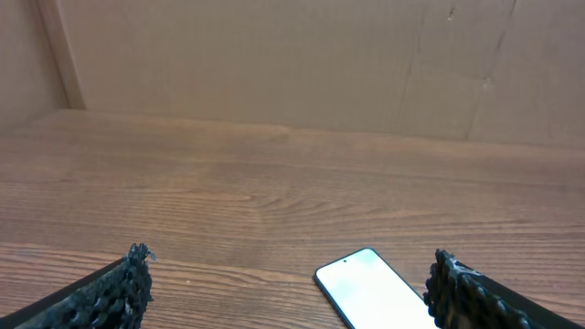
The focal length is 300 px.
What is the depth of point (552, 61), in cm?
53.1
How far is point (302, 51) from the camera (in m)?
0.553
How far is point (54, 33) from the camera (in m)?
0.573
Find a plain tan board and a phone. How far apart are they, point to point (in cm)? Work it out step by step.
Plain tan board: pixel (299, 62), depth ≈ 56.4 cm
Phone: pixel (375, 301), depth ≈ 26.7 cm
Offset across the image ≈ 32.3 cm
Depth offset = 56.4 − 26.7 = 29.7 cm
Straight-line distance = √(offset across the image² + depth offset²) = √(32.3² + 29.7²) = 43.9 cm
